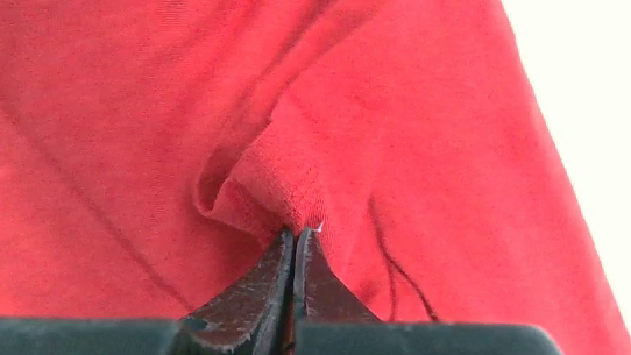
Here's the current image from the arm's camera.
Looking at the gripper, is the red cloth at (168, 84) off to its left or its right? left
please estimate depth for the red cloth
A rough figure will do. 15cm
